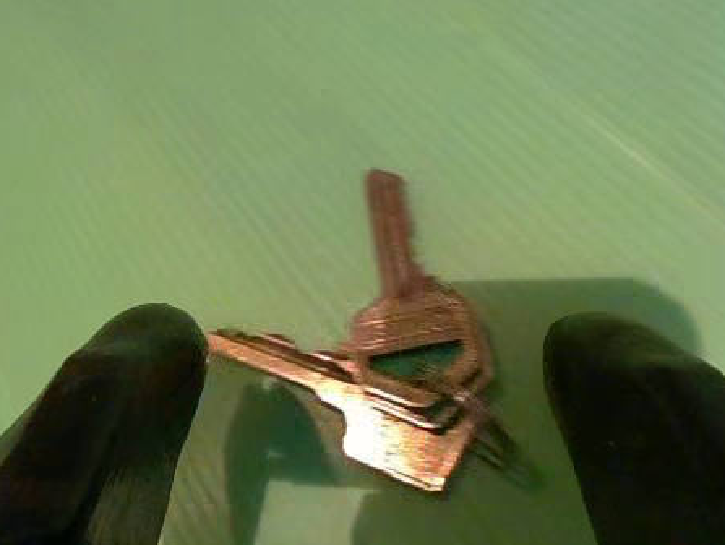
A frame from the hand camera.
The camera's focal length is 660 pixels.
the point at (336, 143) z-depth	14 centimetres
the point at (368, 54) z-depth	14 centimetres
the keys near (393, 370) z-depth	11 centimetres
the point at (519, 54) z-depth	13 centimetres
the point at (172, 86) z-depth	15 centimetres
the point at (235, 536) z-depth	11 centimetres
